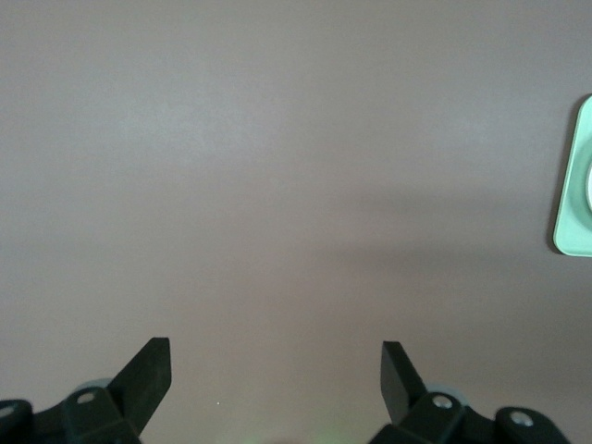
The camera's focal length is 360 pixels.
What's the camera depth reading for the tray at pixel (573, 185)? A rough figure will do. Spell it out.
fifty-eight centimetres
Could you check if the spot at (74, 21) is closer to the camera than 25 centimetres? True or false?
false
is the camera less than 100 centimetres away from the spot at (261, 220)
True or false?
true
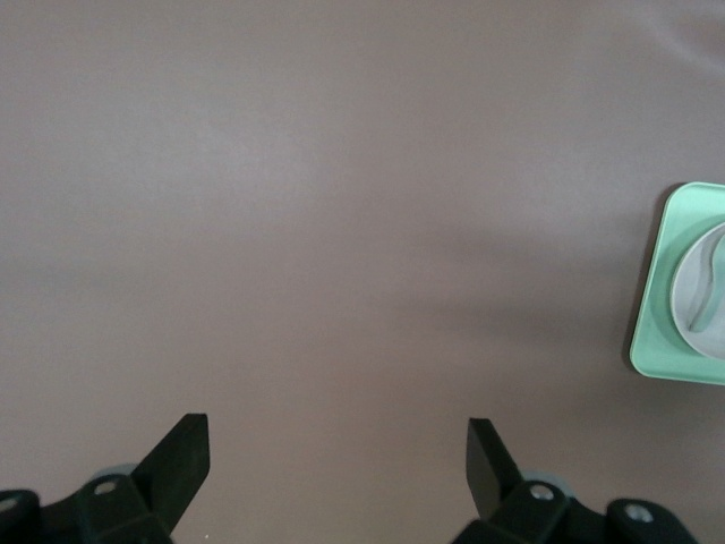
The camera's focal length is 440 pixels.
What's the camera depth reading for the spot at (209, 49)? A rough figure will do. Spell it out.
fifty-four centimetres
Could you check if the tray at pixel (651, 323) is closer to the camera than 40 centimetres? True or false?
false
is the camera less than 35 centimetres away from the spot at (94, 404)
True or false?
false
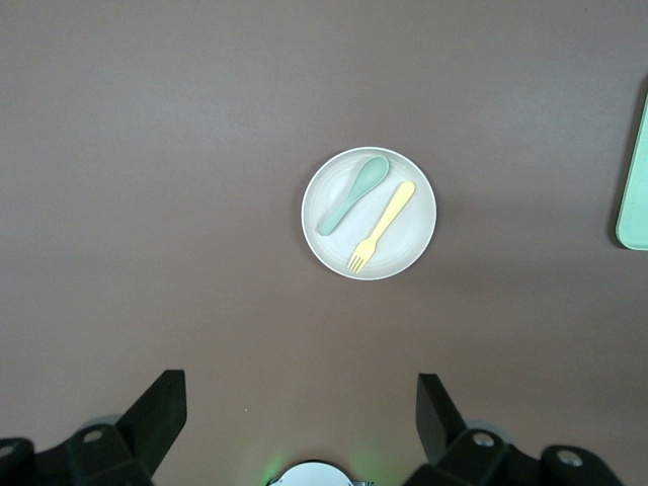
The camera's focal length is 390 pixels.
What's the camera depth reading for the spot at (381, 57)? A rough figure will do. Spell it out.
fifty-six centimetres
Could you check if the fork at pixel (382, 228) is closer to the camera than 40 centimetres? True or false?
false
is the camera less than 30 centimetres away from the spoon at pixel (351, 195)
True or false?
false
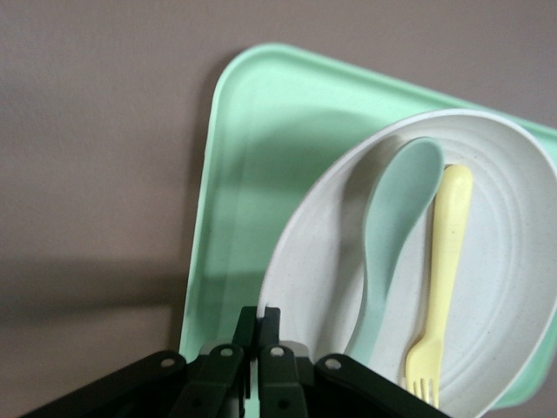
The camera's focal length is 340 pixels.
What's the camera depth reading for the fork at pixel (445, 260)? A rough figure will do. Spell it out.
nineteen centimetres
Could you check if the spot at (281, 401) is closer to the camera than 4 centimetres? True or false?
false
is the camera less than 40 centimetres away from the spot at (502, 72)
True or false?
true
